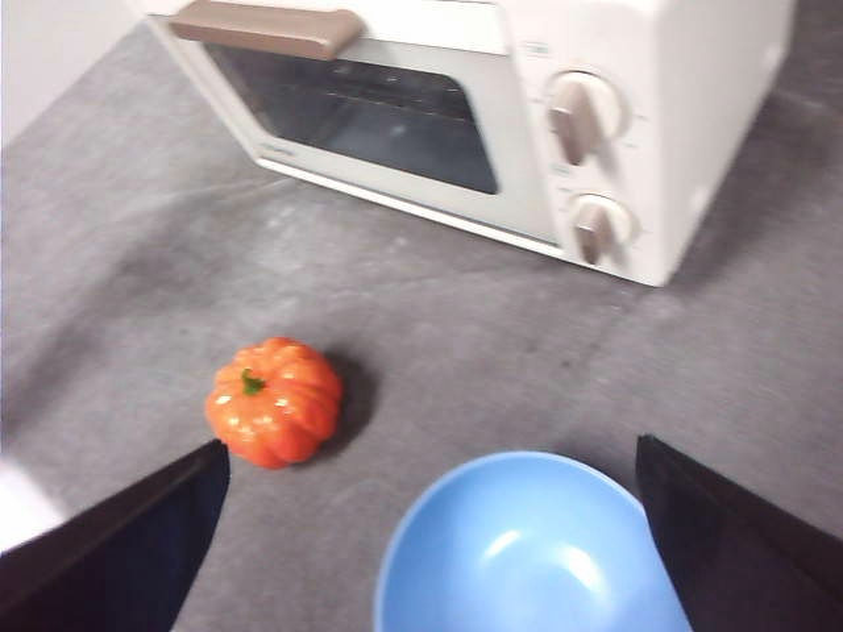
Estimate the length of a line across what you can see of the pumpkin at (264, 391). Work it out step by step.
True size ≈ 7.8 cm
Edge pixels: (233, 360), (318, 445)
Size in pixels = sqrt((318 - 233)^2 + (445 - 360)^2) = 120 px
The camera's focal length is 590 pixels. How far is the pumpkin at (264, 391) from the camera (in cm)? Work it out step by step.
Depth = focal length * true size / size in pixels = 590 * 7.8 / 120 = 38.4 cm
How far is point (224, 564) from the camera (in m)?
0.369
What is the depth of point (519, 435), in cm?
35.2
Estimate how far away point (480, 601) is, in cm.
30.7
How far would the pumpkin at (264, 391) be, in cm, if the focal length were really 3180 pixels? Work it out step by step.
Depth = focal length * true size / size in pixels = 3180 * 7.8 / 120 = 206.7 cm
